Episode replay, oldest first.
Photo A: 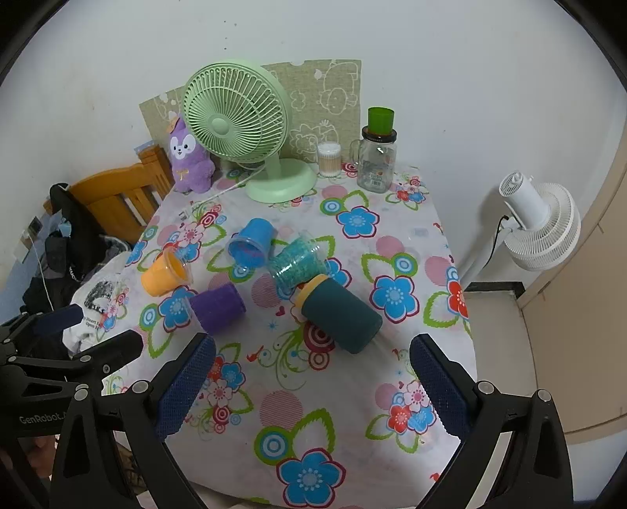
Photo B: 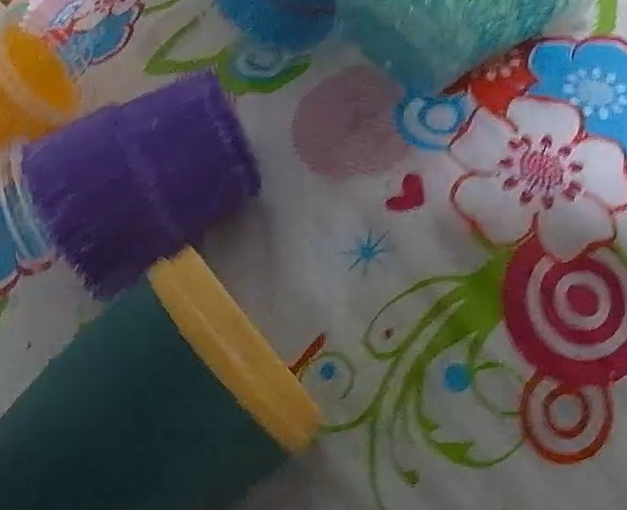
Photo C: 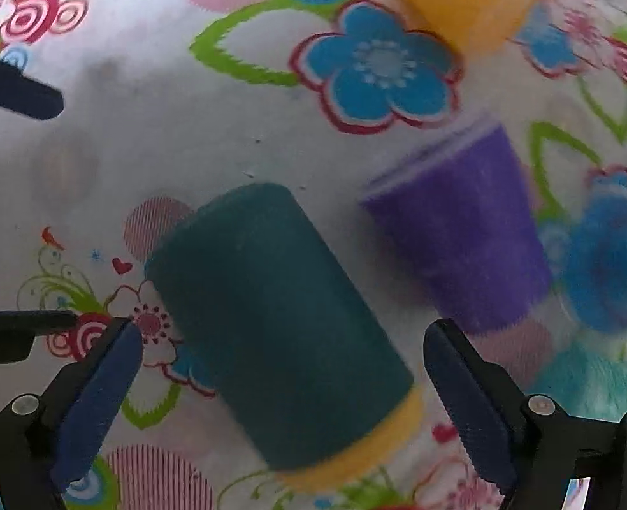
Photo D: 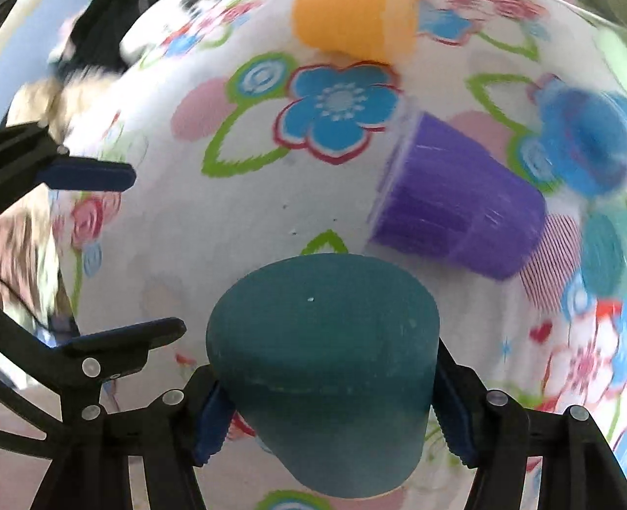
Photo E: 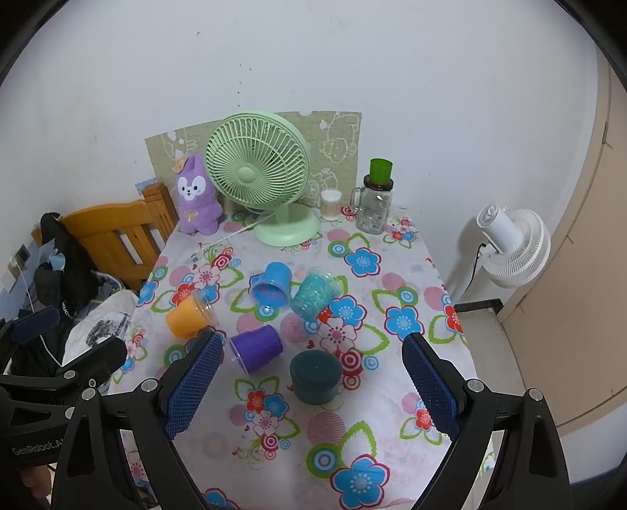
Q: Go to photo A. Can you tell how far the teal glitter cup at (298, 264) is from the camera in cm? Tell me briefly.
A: Close to 34.8 centimeters.
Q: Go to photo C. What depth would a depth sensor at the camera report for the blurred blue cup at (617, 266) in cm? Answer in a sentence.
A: That's 18.0 centimeters.
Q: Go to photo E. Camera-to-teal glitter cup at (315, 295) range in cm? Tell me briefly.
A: Approximately 41.3 centimeters.
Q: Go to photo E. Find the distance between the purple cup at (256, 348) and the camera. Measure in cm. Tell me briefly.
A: Close to 34.2 centimeters.
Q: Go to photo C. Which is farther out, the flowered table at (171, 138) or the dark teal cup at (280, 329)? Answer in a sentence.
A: The flowered table, it's more distant.
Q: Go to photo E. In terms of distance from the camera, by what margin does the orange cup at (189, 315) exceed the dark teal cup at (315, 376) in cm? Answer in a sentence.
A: The orange cup at (189, 315) sits 11.8 centimeters further back.
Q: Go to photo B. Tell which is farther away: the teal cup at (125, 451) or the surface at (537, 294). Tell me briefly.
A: The surface at (537, 294).
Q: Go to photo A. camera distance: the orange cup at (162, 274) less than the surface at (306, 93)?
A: Yes.
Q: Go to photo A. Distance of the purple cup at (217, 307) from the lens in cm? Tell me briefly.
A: Approximately 31.5 centimeters.
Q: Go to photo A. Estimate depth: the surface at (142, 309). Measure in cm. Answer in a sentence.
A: It's about 38.3 centimeters away.
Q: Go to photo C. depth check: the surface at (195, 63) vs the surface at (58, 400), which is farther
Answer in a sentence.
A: That's the surface at (195, 63).
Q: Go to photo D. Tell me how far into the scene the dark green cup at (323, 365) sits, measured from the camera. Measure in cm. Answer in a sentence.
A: I'd say 6.0 centimeters.
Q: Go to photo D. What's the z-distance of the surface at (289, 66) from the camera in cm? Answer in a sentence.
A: I'd say 19.4 centimeters.
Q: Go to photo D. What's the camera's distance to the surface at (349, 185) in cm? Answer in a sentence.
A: The surface at (349, 185) sits about 17.2 centimeters away.
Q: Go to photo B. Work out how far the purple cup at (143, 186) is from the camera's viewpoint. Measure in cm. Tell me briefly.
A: Close to 16.9 centimeters.
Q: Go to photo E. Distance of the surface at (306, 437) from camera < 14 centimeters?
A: No.
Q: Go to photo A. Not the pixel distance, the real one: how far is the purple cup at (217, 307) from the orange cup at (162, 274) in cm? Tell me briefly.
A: Roughly 14.0 centimeters.
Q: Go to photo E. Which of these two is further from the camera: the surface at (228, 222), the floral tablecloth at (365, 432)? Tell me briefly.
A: The surface at (228, 222), by depth.
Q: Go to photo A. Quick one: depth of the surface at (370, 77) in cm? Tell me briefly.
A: 41.0 centimeters.
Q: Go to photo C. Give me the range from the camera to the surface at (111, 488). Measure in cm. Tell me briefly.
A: 16.4 centimeters from the camera.
